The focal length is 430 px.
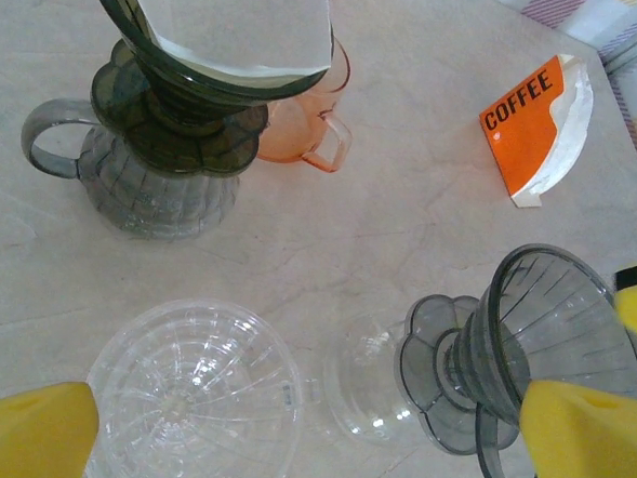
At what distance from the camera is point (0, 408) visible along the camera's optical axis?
7.4cm

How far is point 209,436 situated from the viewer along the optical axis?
0.269 m

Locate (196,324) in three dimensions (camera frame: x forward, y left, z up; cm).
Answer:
(29.1, 8.5, -6.0)

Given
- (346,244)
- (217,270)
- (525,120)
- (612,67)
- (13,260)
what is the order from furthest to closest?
1. (612,67)
2. (525,120)
3. (346,244)
4. (217,270)
5. (13,260)

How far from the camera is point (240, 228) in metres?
0.335

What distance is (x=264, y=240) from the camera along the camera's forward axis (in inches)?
13.41

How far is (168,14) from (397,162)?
324mm

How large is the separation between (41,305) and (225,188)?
0.449 feet

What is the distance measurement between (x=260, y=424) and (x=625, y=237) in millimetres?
581

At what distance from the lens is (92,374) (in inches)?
9.83

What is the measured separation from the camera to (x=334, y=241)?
1.222ft

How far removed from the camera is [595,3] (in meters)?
0.719

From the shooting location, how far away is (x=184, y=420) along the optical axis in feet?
0.871

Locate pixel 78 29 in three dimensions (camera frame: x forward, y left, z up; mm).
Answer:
(333, 193, 168)

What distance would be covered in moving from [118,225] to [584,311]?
11.21 inches

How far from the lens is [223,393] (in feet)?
0.927

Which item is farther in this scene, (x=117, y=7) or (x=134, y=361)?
(x=134, y=361)

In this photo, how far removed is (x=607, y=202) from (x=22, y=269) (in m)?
0.702

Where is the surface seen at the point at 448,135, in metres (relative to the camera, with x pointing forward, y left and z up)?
(0.502, -0.152, 0.121)

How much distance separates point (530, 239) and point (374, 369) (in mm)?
277

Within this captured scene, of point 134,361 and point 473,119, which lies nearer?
point 134,361

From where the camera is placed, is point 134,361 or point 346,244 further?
point 346,244

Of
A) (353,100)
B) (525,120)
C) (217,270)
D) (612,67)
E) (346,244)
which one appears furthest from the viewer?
(612,67)
